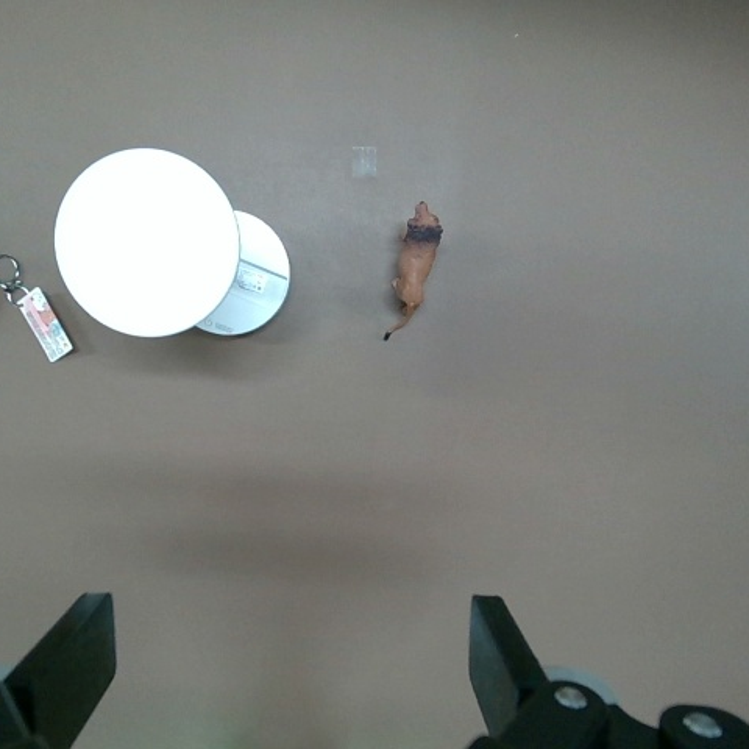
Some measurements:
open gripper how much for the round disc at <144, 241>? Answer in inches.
4.5 in

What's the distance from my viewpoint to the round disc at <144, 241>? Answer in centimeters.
38.2 cm

